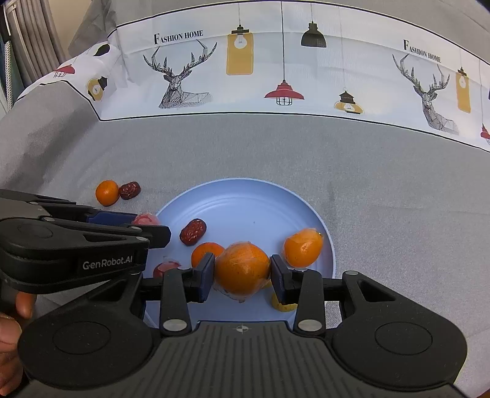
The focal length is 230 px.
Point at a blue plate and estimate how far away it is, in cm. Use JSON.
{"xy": [259, 212], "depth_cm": 26.7}
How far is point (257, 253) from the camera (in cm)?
13.5
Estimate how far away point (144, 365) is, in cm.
4.0
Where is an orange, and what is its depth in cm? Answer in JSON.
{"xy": [302, 248], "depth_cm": 20.7}
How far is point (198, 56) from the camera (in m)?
0.460
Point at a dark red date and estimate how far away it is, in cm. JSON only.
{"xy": [194, 230], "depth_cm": 24.6}
